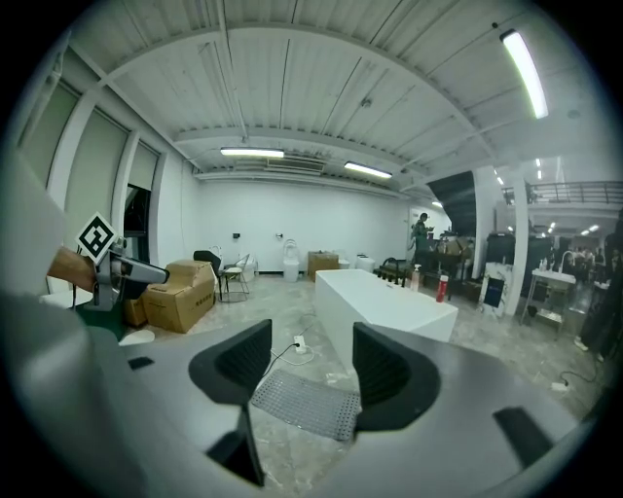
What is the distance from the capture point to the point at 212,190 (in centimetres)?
338.2

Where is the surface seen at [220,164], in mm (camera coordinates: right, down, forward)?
(-2491, -2326, 3225)

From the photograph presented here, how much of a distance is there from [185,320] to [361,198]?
16.318 ft

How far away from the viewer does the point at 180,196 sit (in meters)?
2.495

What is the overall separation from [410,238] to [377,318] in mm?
5413

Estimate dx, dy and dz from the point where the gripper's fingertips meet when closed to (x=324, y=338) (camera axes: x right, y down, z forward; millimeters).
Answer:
(123, 866, 1306)

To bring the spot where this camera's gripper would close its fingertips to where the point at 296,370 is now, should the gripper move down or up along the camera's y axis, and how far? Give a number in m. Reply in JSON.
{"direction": "down", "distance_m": 0.894}

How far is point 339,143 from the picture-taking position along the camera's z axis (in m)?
2.373

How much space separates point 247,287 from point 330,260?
1908mm

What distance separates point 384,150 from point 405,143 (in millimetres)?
481

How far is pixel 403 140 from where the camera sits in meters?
2.149

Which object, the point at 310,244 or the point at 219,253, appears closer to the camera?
the point at 219,253

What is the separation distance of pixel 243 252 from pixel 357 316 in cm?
353.4

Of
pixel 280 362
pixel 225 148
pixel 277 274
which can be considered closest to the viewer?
pixel 280 362

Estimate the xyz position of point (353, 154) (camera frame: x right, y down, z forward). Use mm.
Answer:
(905, -2194, 2899)

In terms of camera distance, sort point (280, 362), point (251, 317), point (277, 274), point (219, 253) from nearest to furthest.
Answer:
point (280, 362) < point (251, 317) < point (219, 253) < point (277, 274)

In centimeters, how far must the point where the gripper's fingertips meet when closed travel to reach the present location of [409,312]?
104.6

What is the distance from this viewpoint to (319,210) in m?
4.119

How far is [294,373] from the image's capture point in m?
0.954

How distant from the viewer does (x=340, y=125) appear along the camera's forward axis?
203.2cm

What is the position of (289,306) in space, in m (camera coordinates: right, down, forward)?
(-0.361, 0.836, 2.127)

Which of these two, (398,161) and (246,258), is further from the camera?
(398,161)

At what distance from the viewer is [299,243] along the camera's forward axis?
4048mm

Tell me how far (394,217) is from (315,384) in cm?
534.8

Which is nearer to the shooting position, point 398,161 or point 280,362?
point 280,362

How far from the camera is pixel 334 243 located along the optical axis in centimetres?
429.3

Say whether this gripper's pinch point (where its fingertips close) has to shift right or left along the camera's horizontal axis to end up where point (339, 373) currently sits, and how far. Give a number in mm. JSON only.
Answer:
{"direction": "right", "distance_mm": 208}
